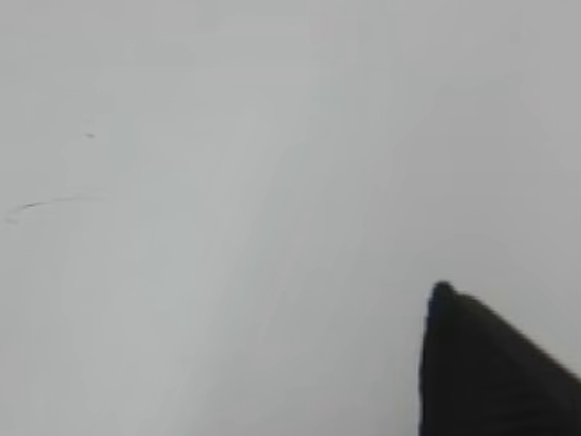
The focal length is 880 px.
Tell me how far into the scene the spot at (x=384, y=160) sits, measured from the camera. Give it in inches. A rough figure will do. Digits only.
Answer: 16
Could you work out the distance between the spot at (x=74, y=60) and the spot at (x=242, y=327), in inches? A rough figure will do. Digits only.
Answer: 7
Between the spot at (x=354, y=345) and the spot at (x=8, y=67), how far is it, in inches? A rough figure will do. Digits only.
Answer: 9
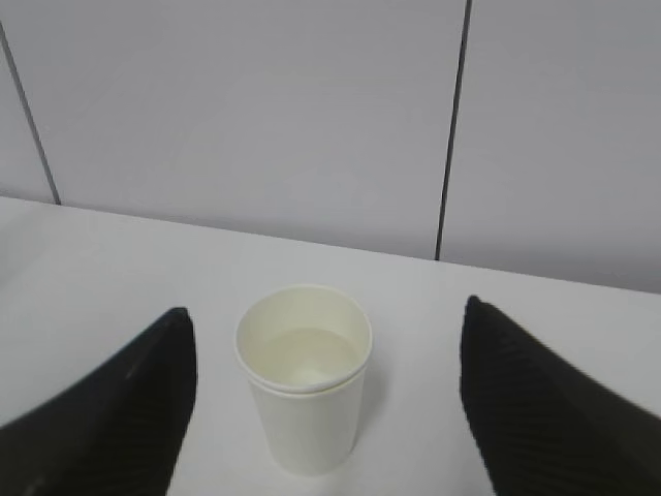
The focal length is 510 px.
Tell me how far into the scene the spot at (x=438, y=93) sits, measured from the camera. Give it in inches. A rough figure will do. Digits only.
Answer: 15
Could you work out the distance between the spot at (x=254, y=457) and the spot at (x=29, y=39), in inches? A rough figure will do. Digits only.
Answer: 16
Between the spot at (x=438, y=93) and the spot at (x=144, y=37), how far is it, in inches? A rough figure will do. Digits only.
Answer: 10
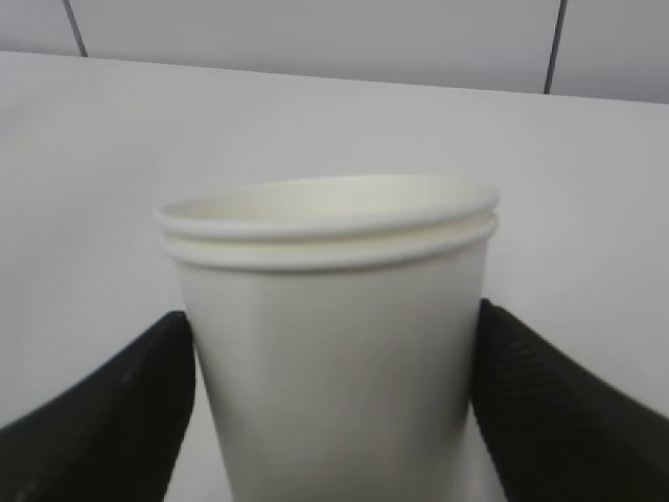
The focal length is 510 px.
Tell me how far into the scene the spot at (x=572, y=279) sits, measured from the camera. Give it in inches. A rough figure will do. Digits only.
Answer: 8
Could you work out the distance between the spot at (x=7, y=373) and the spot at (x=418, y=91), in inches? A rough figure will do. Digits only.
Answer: 12
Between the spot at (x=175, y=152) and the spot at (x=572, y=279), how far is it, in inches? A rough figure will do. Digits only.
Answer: 9
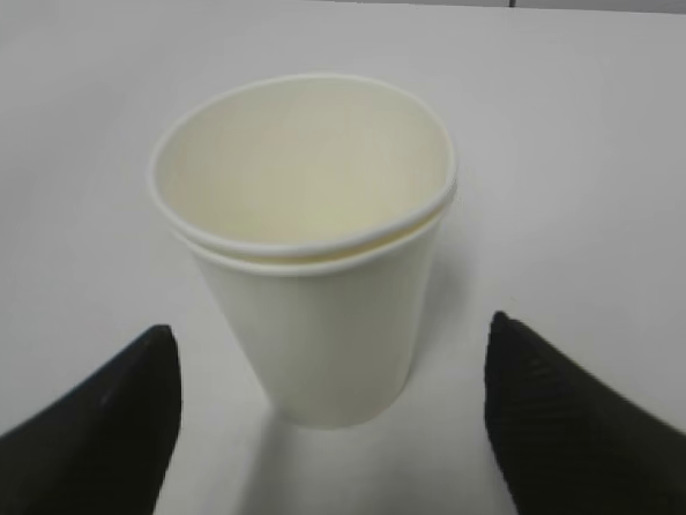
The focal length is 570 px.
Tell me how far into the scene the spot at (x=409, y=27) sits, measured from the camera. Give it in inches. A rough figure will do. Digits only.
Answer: 15
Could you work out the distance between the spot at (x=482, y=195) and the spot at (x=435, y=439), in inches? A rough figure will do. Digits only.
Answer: 5
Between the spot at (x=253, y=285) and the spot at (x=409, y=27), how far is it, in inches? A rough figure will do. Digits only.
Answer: 12
